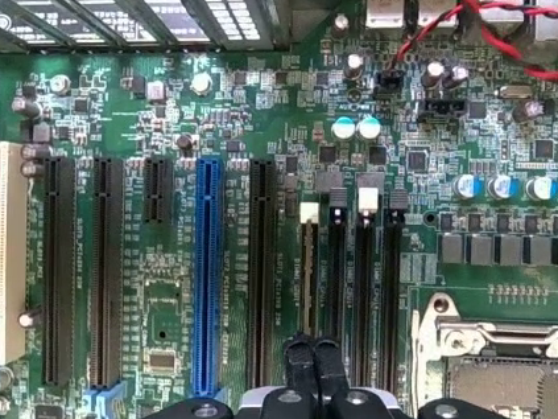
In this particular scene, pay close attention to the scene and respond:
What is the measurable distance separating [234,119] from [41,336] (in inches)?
4.49

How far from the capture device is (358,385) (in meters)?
0.194

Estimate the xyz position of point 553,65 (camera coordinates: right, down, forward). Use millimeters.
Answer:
(102, -54, 193)

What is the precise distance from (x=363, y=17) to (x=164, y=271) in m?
0.124

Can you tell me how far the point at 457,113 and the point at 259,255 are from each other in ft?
0.288

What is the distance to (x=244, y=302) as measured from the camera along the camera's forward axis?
204 millimetres

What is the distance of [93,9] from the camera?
16.7 centimetres

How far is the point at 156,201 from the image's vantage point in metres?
0.196

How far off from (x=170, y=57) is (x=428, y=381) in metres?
0.160

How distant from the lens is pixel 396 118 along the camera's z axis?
19.8 centimetres

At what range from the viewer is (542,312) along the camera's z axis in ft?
0.634

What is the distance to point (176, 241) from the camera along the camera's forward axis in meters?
0.206

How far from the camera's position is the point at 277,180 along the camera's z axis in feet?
0.662

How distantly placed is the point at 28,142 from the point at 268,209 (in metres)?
0.103

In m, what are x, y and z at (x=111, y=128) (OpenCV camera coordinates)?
(-0.067, -0.032, 0.207)

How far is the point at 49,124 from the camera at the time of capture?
209 mm

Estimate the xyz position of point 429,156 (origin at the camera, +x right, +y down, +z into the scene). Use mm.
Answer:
(57, -20, 197)

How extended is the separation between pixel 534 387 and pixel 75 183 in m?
0.193
